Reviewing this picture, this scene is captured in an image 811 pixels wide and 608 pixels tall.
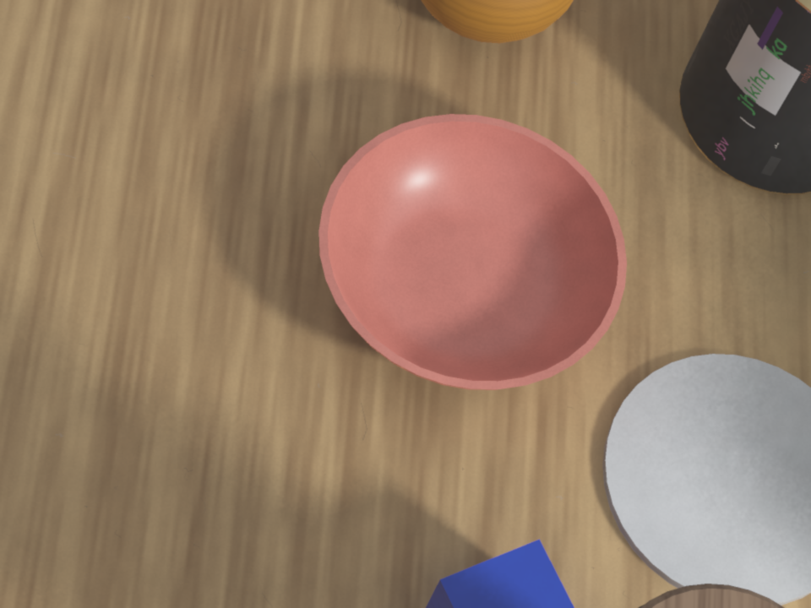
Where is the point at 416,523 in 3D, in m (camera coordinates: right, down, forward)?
(0.004, 0.073, 0.669)

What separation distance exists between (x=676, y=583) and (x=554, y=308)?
0.10 metres

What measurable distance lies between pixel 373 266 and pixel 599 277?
0.08 metres

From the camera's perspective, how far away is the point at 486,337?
2.296 feet

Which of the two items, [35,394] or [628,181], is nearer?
[35,394]

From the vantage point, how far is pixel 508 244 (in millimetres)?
718

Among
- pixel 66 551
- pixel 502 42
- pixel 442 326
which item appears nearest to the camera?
pixel 66 551

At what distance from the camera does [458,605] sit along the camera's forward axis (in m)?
0.62

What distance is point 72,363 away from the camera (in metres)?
0.68

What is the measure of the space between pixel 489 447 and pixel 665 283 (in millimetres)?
95

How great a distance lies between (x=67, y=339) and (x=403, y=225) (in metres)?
0.12

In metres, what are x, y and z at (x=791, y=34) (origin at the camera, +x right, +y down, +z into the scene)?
(0.129, -0.090, 0.671)

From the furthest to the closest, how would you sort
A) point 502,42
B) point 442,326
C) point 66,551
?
point 502,42, point 442,326, point 66,551

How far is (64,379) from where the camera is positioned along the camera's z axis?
0.67 metres

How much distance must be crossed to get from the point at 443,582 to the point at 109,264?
16.7cm

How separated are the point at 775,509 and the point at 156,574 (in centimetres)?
21.1

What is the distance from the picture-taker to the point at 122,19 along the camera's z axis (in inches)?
29.18

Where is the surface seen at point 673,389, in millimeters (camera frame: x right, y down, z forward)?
(93, 30, 702)

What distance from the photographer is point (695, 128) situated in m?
0.75

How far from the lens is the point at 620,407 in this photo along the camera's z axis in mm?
695

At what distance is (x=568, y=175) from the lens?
2.333 ft
